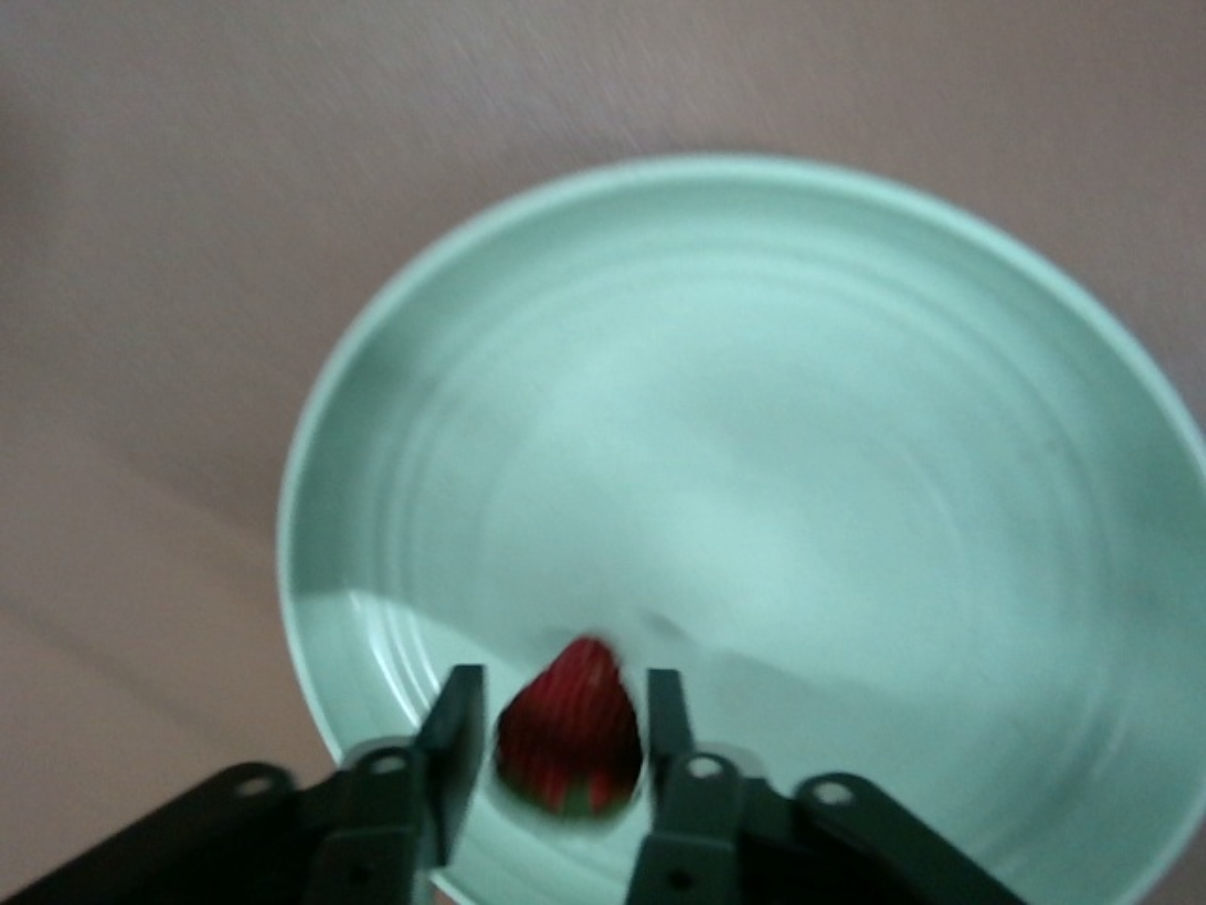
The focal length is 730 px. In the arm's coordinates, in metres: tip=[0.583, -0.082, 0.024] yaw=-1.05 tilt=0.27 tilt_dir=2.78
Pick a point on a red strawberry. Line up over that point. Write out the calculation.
Red strawberry: at (568, 753)
Where the gripper would land: (563, 736)
Offset right in the image ≈ 0.009 m
Offset up in the image ≈ 0.016 m, after correcting for the viewing angle (in raw pixels, the point is below the landing spot)
Image right, in the arm's axes = (cos(yaw), sin(yaw)) = (cos(-1.05), sin(-1.05)) = (0.498, -0.867)
Image up, in the arm's axes = (-sin(yaw), cos(yaw)) = (0.867, 0.498)
Move = offset right × image right + offset up × image up = 0.009 × (0.498, -0.867) + 0.016 × (0.867, 0.498) = (0.018, 0.000) m
New position = tip + move = (0.583, -0.082) + (0.018, 0.000) = (0.601, -0.082) m
Length of the move = √(0.018² + 0.000²) = 0.018 m
Already lined up (within 0.02 m)? 0.018 < 0.02, so yes
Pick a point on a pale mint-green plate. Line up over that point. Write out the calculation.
Pale mint-green plate: at (767, 423)
Where the gripper would land: (563, 736)
Offset right in the image ≈ 0.043 m
Offset up in the image ≈ 0.069 m
Image right, in the arm's axes = (cos(yaw), sin(yaw)) = (cos(-1.05), sin(-1.05)) = (0.498, -0.867)
Image up, in the arm's axes = (-sin(yaw), cos(yaw)) = (0.867, 0.498)
Move = offset right × image right + offset up × image up = 0.043 × (0.498, -0.867) + 0.069 × (0.867, 0.498) = (0.081, -0.003) m
New position = tip + move = (0.583, -0.082) + (0.081, -0.003) = (0.664, -0.085) m
Length of the move = √(0.081² + (-0.003)²) = 0.081 m
Already lined up (within 0.02 m)? 0.081 ≥ 0.02, so no
